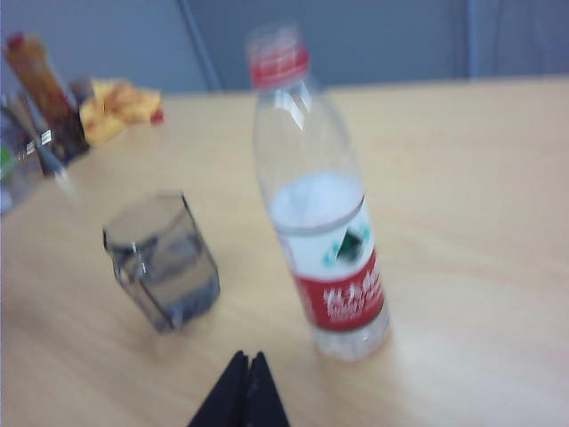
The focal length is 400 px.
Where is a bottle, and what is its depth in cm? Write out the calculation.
Location: (305, 157)
Opposite edges: (266, 205), (360, 181)
Size in pixels = sqrt((360 - 266)^2 + (205 - 181)^2) = 97 px
True size ≈ 5.7 cm
Depth = focal length * true size / size in pixels = 400 * 5.7 / 97 = 23.5 cm
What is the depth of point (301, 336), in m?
0.34
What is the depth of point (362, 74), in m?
2.02
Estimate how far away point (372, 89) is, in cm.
72.8
